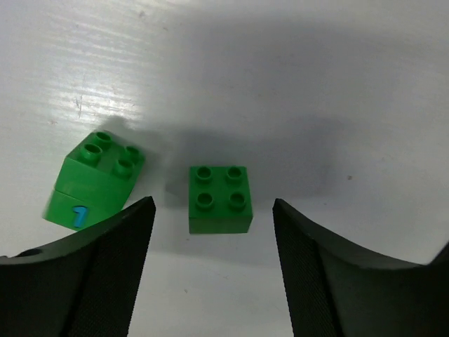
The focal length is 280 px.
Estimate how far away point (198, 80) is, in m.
0.136
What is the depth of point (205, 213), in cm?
13.1
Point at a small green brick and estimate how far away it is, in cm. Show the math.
Position in the image: (220, 199)
Endpoints: (220, 166), (220, 233)
Span in the image = 233 - 166 = 67 px
Real span: about 3.5 cm
Depth = focal length * real span / span in the image = 280 * 3.5 / 67 = 14.6 cm
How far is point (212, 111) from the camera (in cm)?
14.3
